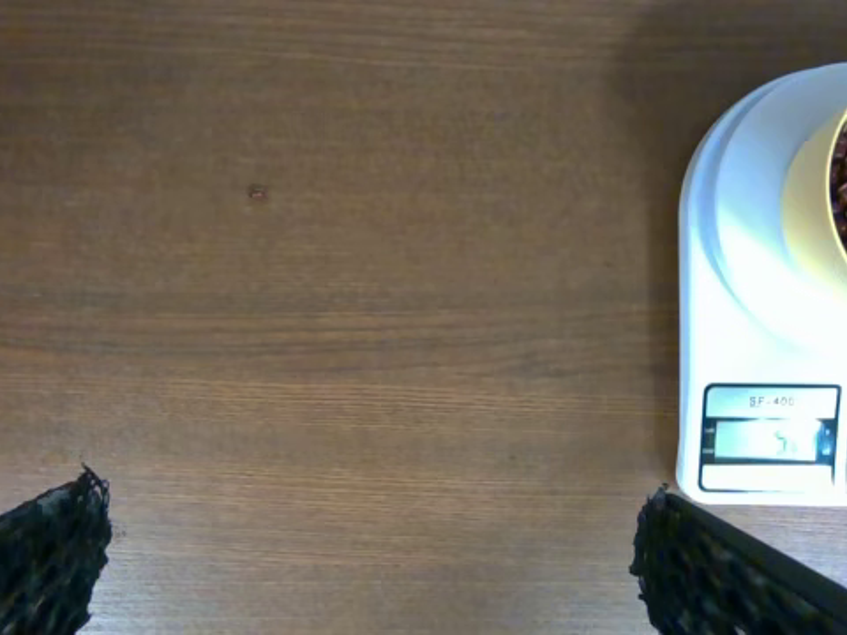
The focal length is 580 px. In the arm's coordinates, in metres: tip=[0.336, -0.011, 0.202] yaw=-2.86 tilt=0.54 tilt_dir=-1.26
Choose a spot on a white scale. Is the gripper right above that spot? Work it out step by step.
White scale: pixel (810, 395)
Where the gripper would land: (388, 413)
Offset right in the picture ≈ 0.212 m
Offset up in the picture ≈ 0.012 m
Picture right, in the arm's axes = (cos(yaw), sin(yaw)) = (cos(-2.86), sin(-2.86)) = (-0.961, -0.278)
Picture up, in the arm's axes = (-sin(yaw), cos(yaw)) = (0.278, -0.961)
Move = offset right · picture right + offset up · picture up = 0.212 · (-0.961, -0.278) + 0.012 · (0.278, -0.961) = (-0.200, -0.070) m
Goal = tip + move = (0.336, -0.011) + (-0.200, -0.070) = (0.136, -0.081) m
Length of the move = √((-0.200)² + (-0.070)²) = 0.212 m
Lined up (within 0.02 m)? 0.212 ≥ 0.02, so no
